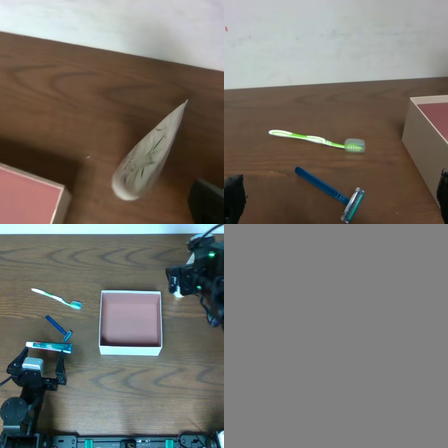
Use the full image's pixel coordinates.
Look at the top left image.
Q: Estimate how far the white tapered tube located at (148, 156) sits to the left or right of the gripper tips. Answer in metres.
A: right 0.054
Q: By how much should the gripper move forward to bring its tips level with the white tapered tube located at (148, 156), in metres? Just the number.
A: 0.079
